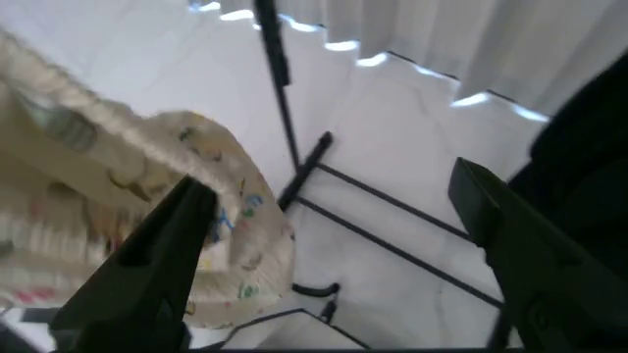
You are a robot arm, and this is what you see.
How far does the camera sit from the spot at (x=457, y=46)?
114.2 centimeters.

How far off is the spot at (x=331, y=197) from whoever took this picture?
107.4 centimeters.

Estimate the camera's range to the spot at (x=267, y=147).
118.0 centimeters.

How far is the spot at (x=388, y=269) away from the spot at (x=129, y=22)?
164.8 centimeters.

